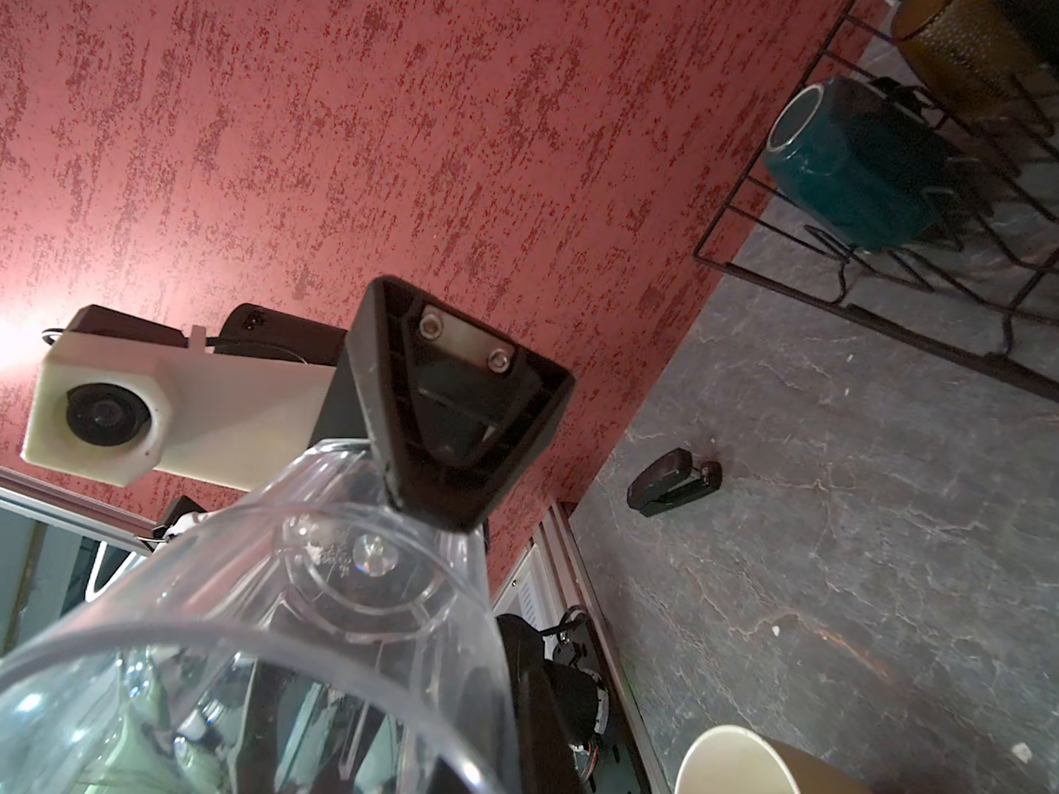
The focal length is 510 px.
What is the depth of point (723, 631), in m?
0.426
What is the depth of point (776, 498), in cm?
43.0
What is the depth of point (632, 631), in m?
0.526
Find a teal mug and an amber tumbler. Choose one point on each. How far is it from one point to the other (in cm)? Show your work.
Teal mug: pixel (856, 159), depth ~ 34.7 cm
Amber tumbler: pixel (962, 48), depth ~ 33.3 cm
Difference across the image ~ 8.6 cm
Depth difference = 34.7 - 33.3 = 1.4 cm
Straight-line distance = sqrt(difference across the image**2 + depth difference**2) = sqrt(8.6**2 + 1.4**2) = 8.7 cm
